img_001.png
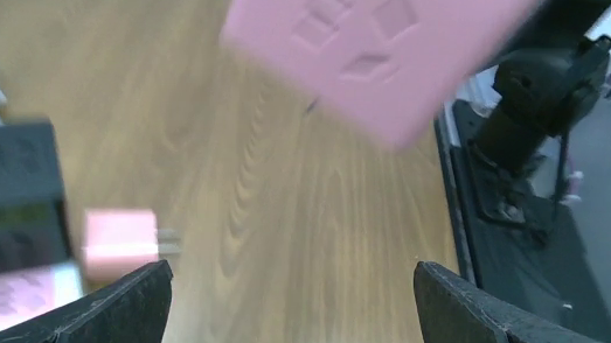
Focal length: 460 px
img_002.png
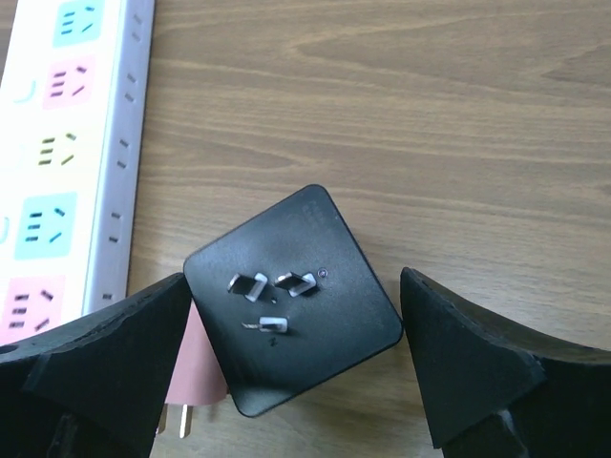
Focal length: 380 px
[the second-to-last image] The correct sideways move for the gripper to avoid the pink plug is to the right.
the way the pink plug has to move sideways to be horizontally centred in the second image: right.
